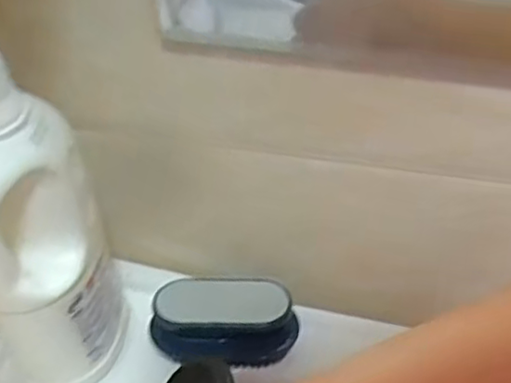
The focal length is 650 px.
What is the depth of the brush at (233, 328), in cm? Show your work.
Opposite edges: (149, 323), (299, 326)
Real span parallel to the image plane ≈ 11.4 cm
Span in pixels = √((299 − 149)² + (326 − 323)²) = 150 px
Depth = focal length × real span / span in pixels = 650 × 11.4 / 150 = 49.4 cm
